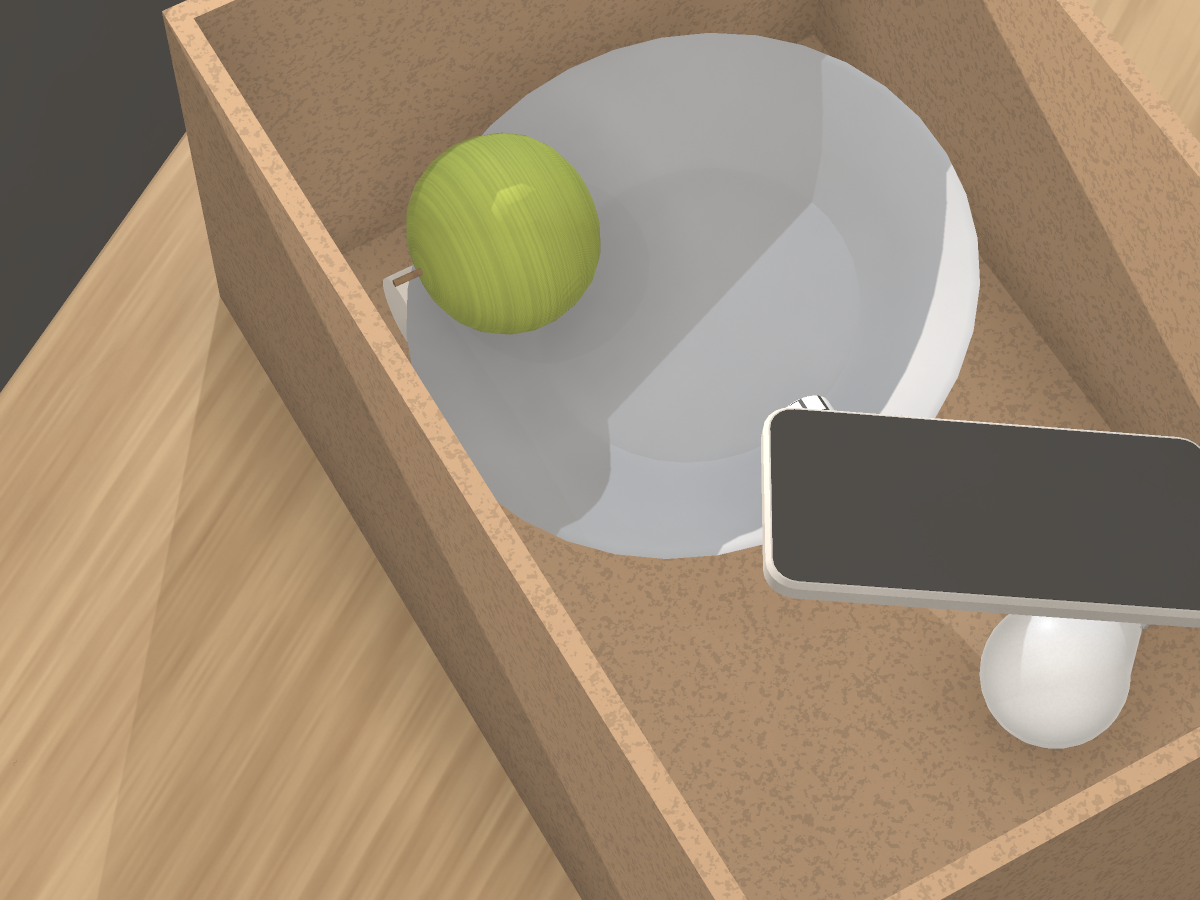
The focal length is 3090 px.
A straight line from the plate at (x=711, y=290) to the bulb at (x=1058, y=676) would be 176 millimeters long.
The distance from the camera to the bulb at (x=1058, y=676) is 1008 millimeters.
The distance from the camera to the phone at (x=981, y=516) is 955 millimeters.
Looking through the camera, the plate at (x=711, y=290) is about 1055 millimeters away.
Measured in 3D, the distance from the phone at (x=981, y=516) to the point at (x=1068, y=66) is 159 millimeters.
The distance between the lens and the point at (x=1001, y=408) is 1113 millimeters.
